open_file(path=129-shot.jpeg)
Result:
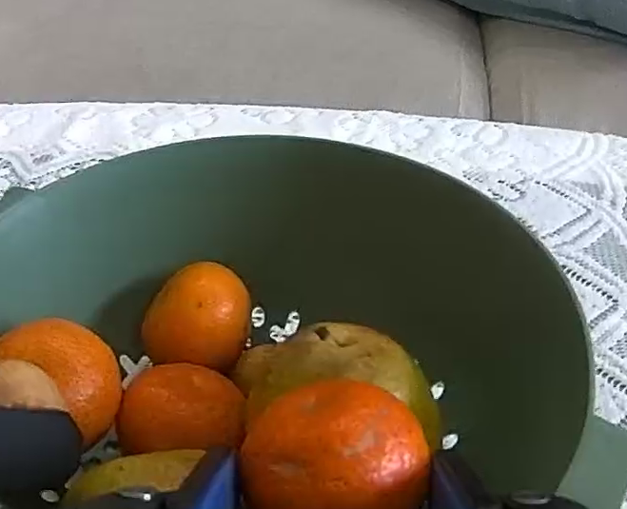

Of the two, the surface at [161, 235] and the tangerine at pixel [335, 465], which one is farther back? In terms of distance to the camera, between the surface at [161, 235] and the tangerine at pixel [335, 465] the larger belongs to the surface at [161, 235].
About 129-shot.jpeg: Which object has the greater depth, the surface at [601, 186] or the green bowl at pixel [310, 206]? Between the surface at [601, 186] and the green bowl at pixel [310, 206], the one lying at greater depth is the surface at [601, 186].
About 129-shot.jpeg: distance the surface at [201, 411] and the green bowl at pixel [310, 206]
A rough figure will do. The segment joining the surface at [201, 411] and the green bowl at pixel [310, 206] has a length of 91 mm.
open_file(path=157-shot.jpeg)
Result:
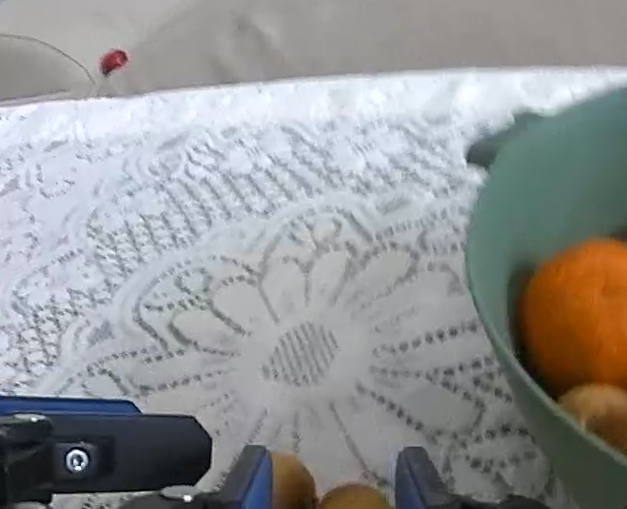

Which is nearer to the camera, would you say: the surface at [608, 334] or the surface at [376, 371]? Out of the surface at [608, 334] and the surface at [376, 371], closest to the camera is the surface at [608, 334].
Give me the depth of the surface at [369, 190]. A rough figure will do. The surface at [369, 190] appears at a camera distance of 380 mm.
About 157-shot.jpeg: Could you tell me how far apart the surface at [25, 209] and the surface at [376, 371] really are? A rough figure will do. A string stretched from the surface at [25, 209] to the surface at [376, 371] would measure 334 mm.
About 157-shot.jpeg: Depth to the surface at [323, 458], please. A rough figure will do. Measured from the camera, the surface at [323, 458] is 240 mm away.
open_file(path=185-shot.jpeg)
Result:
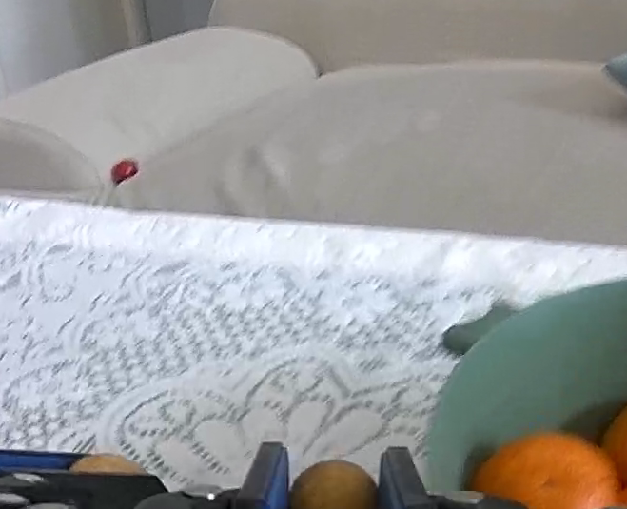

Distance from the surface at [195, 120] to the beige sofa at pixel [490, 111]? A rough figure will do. In the real scene, the beige sofa at pixel [490, 111] and the surface at [195, 120] are separated by 430 mm, point to point.
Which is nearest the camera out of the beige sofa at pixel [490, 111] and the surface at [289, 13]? Depth-wise, of the beige sofa at pixel [490, 111] and the surface at [289, 13], the nearer is the beige sofa at pixel [490, 111].
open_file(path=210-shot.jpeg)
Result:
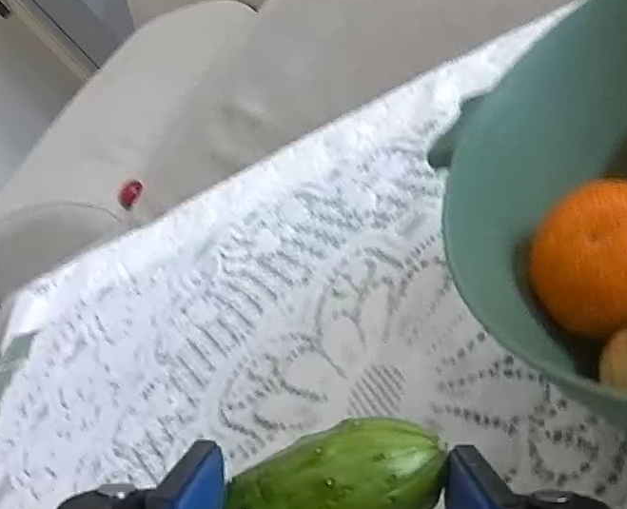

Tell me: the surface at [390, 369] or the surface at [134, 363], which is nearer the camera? Between the surface at [390, 369] and the surface at [134, 363], the one closer to the camera is the surface at [390, 369].
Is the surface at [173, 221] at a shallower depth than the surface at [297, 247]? No
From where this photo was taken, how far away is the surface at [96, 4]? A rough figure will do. The picture puts the surface at [96, 4] at a depth of 1621 mm.
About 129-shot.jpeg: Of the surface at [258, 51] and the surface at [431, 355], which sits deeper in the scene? Out of the surface at [258, 51] and the surface at [431, 355], the one further from the camera is the surface at [258, 51].
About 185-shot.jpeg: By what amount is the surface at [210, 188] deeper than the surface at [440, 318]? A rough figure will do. The distance from the camera to the surface at [210, 188] exceeds that to the surface at [440, 318] by 298 mm.
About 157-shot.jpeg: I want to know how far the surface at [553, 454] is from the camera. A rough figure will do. The surface at [553, 454] lies at roughly 150 mm from the camera.
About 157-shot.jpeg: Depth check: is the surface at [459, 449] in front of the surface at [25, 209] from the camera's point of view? Yes
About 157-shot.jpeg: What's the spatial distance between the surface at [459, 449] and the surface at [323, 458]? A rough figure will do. The distance from the surface at [459, 449] to the surface at [323, 458] is 47 mm.
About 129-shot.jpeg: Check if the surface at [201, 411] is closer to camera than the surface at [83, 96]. Yes
